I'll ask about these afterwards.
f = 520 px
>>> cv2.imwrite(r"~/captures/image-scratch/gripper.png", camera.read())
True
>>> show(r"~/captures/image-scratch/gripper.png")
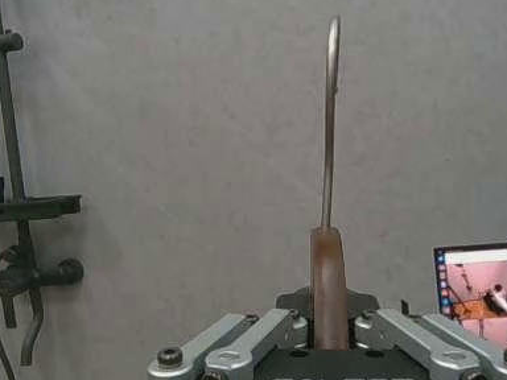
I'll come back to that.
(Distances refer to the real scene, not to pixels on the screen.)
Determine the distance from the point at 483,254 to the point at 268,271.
About 470 millimeters apart.
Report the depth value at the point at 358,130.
Somewhere near 1068 millimeters.
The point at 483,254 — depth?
I'd estimate 859 millimeters.
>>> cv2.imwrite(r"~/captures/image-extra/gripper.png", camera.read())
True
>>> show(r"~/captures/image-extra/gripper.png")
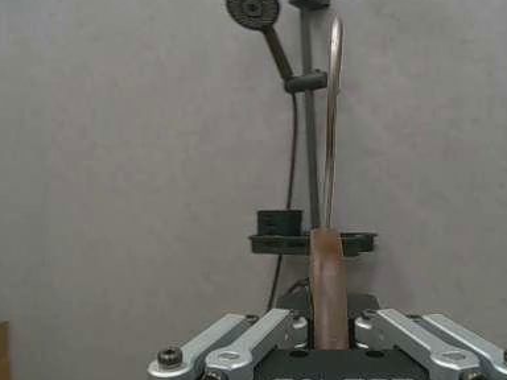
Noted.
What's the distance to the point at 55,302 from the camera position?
The camera is 1935 millimeters from the point at 55,302.
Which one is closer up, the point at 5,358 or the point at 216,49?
The point at 216,49 is closer to the camera.
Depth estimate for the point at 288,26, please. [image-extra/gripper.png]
The point at 288,26 sits about 1273 millimeters away.
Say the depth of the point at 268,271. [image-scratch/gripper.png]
The point at 268,271 sits about 1153 millimeters away.
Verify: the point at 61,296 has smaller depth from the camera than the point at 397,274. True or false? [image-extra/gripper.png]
false
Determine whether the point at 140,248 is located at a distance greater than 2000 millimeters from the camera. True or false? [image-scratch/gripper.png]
false
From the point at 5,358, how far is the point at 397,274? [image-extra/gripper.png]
About 1671 millimeters.
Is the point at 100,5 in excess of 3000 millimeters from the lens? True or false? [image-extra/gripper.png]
false
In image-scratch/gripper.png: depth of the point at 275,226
That's 1136 millimeters.
